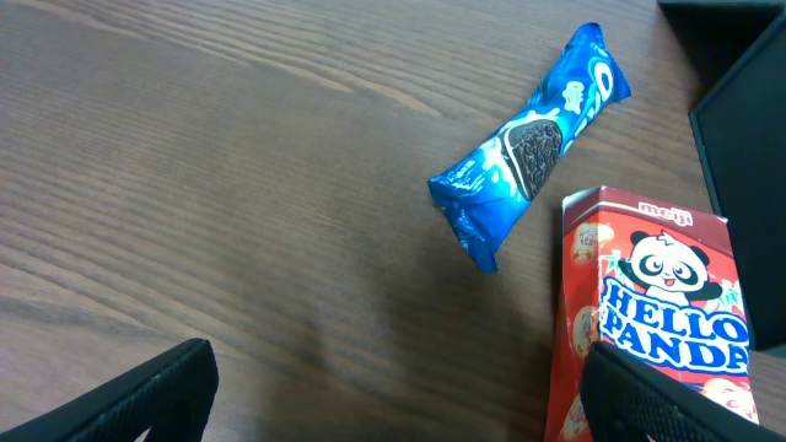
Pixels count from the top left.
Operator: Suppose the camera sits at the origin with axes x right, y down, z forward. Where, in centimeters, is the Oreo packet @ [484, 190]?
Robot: (4.1, -1.4, 18.4)
